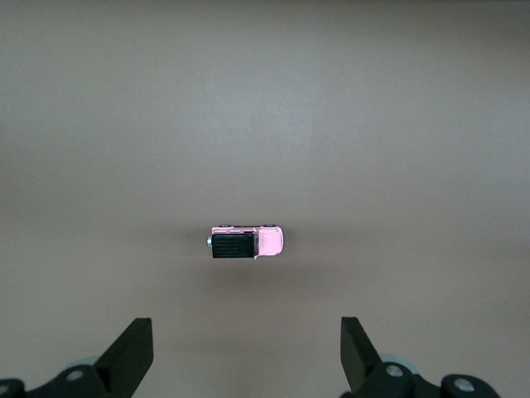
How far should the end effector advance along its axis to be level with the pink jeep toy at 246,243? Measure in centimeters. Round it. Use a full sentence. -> Measured along the approach axis, the fingertips are short of the pink jeep toy at 246,243 by 38 cm.
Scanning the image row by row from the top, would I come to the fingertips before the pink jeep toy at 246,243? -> No.
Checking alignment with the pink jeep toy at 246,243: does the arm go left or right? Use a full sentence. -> The side of the gripper that the pink jeep toy at 246,243 is on is the left.
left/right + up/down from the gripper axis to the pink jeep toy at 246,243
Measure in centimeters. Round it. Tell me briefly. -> Go 3 cm left and 4 cm down.
